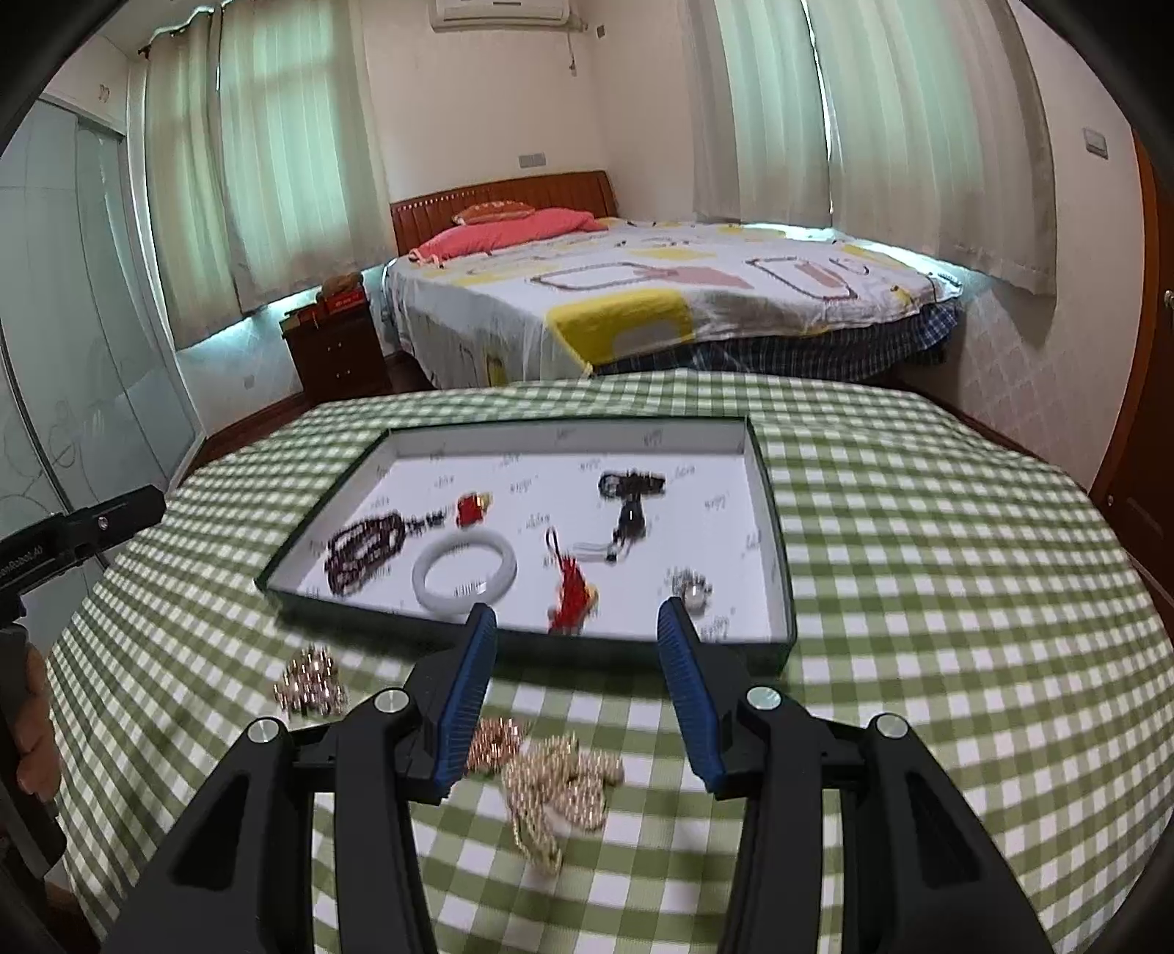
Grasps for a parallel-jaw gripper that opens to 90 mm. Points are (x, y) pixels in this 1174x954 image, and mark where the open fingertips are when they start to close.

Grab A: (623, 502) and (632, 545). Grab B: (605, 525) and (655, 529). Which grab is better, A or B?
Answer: B

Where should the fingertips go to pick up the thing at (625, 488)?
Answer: [[602, 515], [662, 503]]

